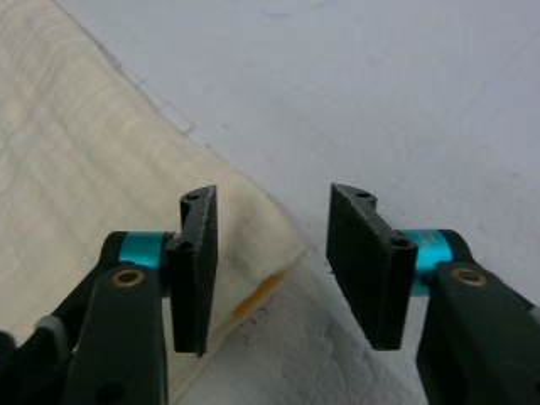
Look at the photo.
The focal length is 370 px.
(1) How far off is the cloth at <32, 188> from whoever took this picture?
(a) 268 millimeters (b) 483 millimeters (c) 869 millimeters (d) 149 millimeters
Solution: (d) 149 millimeters
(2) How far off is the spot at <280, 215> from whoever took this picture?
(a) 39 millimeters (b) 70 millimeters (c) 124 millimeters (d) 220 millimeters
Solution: (c) 124 millimeters
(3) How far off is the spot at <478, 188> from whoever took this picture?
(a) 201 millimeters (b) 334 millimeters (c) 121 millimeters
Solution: (c) 121 millimeters
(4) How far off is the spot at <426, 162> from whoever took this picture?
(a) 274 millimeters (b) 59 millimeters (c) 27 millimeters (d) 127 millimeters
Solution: (d) 127 millimeters
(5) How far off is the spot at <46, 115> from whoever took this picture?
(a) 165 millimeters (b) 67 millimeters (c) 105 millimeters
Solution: (a) 165 millimeters
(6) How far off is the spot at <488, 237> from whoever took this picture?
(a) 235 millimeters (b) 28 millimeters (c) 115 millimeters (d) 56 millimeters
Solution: (c) 115 millimeters
